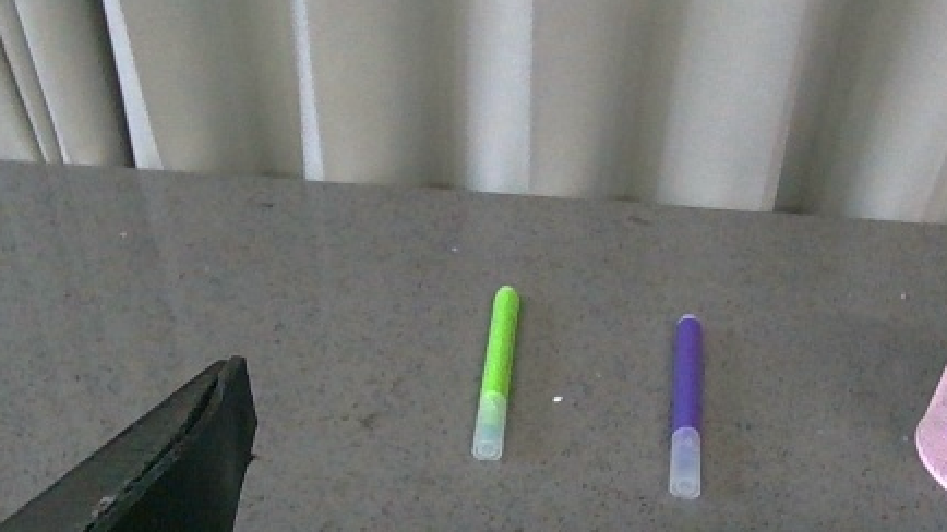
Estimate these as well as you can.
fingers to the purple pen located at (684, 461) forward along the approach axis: 24.4 cm
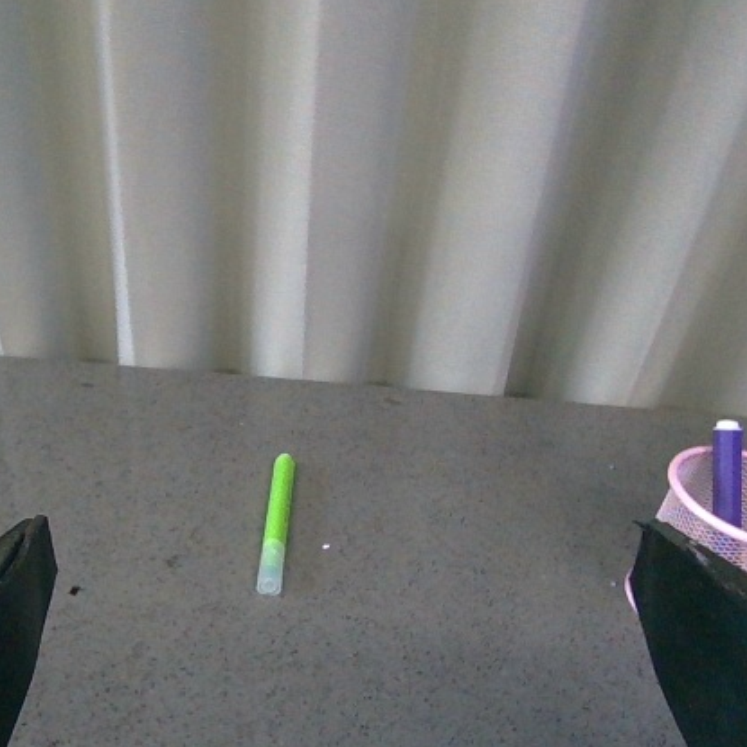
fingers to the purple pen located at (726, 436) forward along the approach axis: 28.1 cm
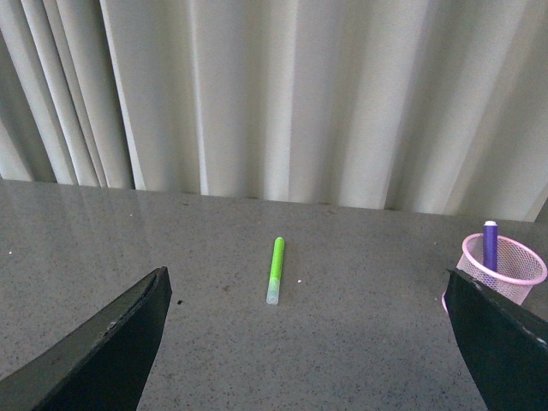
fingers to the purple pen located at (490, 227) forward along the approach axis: 28.3 cm
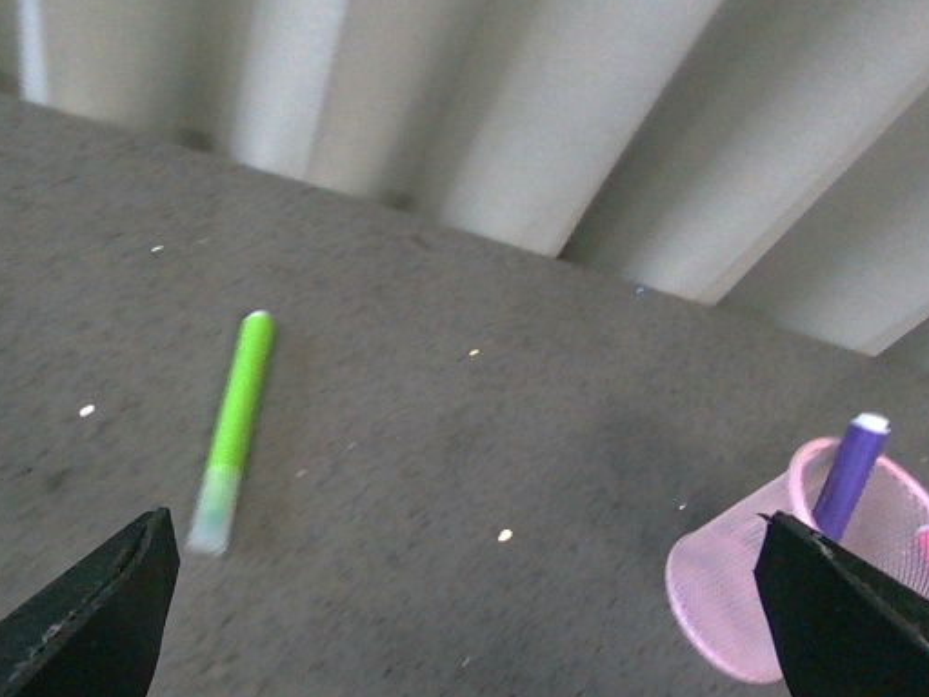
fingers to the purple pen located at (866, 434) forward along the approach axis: 18.7 cm
